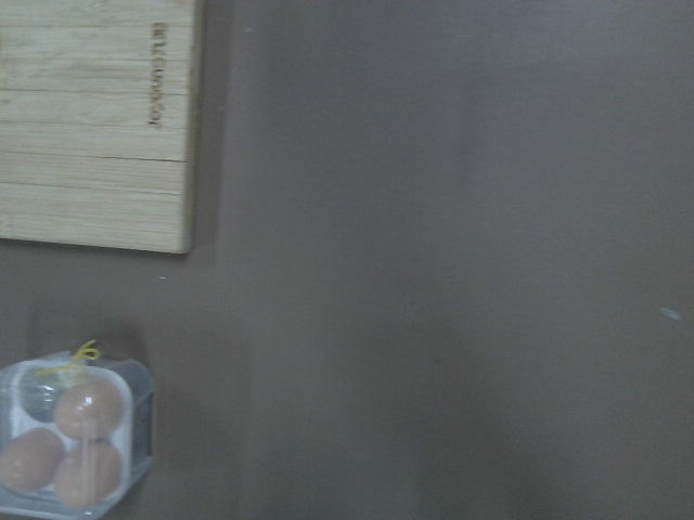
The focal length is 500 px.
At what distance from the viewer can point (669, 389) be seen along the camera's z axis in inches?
12.34

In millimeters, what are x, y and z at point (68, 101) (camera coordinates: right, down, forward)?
(-200, -112, 357)

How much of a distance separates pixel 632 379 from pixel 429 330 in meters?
0.130

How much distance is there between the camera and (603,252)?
1.029ft

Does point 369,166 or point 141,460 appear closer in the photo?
point 369,166

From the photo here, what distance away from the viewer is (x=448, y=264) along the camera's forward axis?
13.10 inches

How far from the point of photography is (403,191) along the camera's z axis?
0.334 meters

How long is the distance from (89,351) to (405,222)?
25.9 centimetres

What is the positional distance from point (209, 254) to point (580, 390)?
26.9 cm

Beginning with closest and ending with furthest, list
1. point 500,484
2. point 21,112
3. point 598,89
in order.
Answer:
1. point 598,89
2. point 500,484
3. point 21,112

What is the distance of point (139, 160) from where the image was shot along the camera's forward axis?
0.351 metres

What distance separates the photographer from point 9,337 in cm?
40.3

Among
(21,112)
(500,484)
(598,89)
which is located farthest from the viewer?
(21,112)

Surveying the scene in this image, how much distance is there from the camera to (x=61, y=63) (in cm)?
35.6

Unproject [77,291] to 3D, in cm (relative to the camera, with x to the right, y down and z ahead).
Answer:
(-21.0, 2.6, 38.8)

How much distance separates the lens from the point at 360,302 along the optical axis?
347 mm

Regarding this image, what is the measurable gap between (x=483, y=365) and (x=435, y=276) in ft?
0.220

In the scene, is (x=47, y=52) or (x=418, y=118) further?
(x=47, y=52)

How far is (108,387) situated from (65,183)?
15.0cm

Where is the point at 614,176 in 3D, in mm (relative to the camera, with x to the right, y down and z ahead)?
(164, -51, 308)

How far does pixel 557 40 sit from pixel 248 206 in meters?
0.227

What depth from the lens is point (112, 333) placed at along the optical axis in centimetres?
38.5

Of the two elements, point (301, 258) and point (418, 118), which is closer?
point (418, 118)
